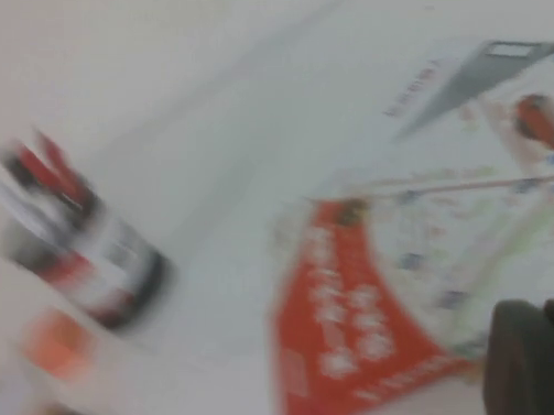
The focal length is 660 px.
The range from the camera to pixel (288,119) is 61 centimetres.
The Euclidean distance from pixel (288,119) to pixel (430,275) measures 31 centimetres.
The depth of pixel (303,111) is 60 centimetres.
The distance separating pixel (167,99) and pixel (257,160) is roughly 28 centimetres.
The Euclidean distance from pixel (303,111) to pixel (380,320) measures 31 centimetres.
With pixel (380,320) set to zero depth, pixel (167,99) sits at 50 centimetres.
